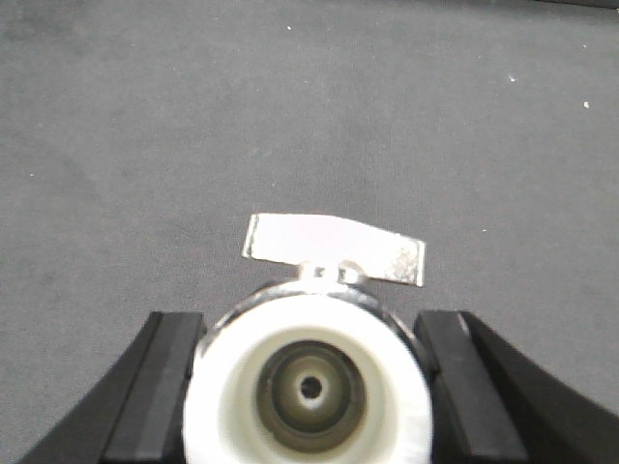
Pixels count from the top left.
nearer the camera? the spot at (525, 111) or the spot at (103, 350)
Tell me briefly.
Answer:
The spot at (103, 350), I think.
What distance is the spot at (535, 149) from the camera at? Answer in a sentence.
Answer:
The depth is 58 centimetres.
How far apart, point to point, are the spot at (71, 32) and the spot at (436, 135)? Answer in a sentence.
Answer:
That's roughly 52 centimetres.
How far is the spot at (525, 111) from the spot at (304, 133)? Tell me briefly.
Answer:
29 centimetres or so.
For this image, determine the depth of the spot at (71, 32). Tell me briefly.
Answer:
Roughly 67 centimetres.
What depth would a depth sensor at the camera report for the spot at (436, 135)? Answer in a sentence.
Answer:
It's roughly 59 centimetres from the lens.
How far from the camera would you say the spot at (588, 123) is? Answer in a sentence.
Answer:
The depth is 61 centimetres.
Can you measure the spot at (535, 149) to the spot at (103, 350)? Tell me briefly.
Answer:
Looks like 52 centimetres.
